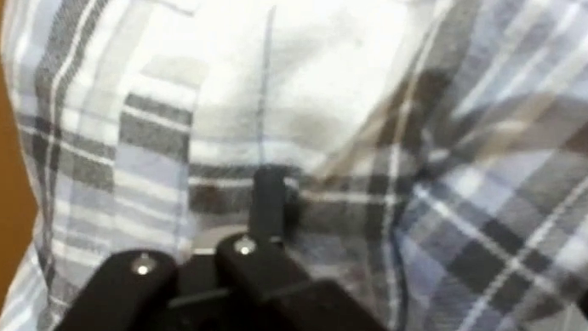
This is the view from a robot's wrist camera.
Of the spot at 479,22 and the spot at 350,1, which one is farther from the camera?
The spot at 350,1.
Estimate depth: the spot at 18,65. (Unit: millimetres)
208 millimetres.
Is the spot at 82,191 more than 100 millimetres from where the picture was taken?
Yes.
Could you figure out which of the spot at 332,30 and the spot at 450,37 is farther away?
The spot at 332,30.
Under 420 millimetres from the camera, the spot at 184,36?
Yes.
